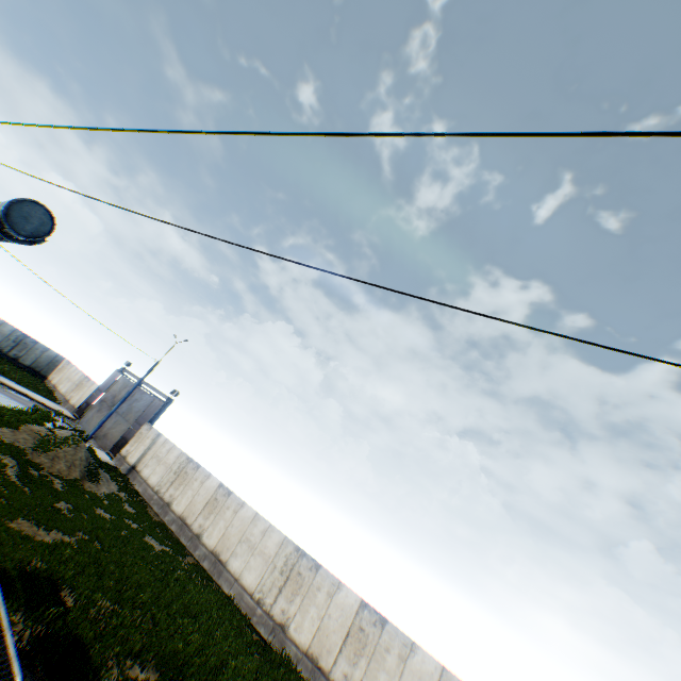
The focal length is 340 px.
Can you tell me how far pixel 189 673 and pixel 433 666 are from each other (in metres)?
8.55

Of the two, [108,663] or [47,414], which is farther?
[47,414]

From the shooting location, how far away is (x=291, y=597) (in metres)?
15.8

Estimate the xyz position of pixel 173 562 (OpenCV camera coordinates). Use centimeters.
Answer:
(-796, 1061, 1628)

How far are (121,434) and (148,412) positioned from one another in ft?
9.07

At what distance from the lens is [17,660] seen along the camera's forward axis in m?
4.48

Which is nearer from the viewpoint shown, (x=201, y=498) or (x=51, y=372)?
(x=201, y=498)

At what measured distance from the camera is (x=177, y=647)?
403 inches

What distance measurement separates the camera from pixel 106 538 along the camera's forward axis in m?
14.1

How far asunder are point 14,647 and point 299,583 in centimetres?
1373

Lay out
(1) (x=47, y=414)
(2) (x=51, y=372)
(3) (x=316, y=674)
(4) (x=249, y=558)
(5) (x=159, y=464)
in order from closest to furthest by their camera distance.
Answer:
(3) (x=316, y=674) < (4) (x=249, y=558) < (1) (x=47, y=414) < (5) (x=159, y=464) < (2) (x=51, y=372)

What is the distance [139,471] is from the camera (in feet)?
81.1

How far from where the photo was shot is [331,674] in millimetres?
13508

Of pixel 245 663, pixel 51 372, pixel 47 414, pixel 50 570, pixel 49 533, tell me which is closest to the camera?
pixel 50 570

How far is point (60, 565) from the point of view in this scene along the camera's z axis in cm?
1118

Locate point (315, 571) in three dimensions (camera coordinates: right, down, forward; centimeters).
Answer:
(-118, 1091, 1605)

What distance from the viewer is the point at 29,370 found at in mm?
39469

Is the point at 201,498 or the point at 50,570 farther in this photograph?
the point at 201,498

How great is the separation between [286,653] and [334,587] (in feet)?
9.83

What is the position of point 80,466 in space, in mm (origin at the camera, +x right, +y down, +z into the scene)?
(-14505, 7030, 18984)

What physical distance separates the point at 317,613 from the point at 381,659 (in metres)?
3.16

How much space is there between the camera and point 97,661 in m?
8.36

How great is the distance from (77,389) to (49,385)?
20.8 feet
